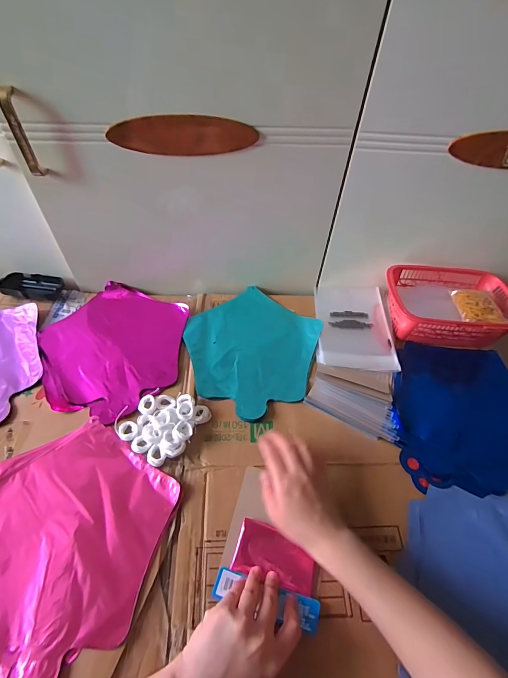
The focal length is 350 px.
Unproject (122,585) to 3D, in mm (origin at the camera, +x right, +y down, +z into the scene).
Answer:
(-144, 270, 379)

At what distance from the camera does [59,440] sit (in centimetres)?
47.3

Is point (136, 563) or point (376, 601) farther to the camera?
point (136, 563)

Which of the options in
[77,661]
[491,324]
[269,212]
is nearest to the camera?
[77,661]

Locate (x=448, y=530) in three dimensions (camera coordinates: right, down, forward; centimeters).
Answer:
(24.2, 23.9, 43.3)

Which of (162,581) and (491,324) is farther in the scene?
(491,324)

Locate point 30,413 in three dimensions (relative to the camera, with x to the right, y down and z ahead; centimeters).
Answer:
(-32.2, 10.6, 49.8)

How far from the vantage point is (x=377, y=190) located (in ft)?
2.060

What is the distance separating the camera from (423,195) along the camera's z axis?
1.940ft

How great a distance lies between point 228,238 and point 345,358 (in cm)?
31.3

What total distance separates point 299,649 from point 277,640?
0.068 metres

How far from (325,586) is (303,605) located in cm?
3.3

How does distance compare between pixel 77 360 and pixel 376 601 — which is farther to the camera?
pixel 77 360

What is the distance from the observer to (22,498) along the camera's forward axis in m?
0.424

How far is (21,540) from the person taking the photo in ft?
1.308

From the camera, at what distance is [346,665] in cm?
35.8

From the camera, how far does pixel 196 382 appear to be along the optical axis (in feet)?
1.770

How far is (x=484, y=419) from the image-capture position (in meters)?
0.517

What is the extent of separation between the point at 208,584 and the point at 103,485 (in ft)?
0.567

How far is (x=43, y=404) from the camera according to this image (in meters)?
0.505

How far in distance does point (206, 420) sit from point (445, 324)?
1.325 feet

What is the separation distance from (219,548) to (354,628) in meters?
0.166

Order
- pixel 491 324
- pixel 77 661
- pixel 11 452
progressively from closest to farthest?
pixel 77 661, pixel 11 452, pixel 491 324
